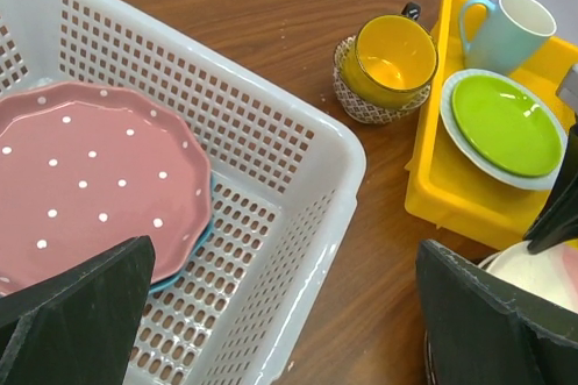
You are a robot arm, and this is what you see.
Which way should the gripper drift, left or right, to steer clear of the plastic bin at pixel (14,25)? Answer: right
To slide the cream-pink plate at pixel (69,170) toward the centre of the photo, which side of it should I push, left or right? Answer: left
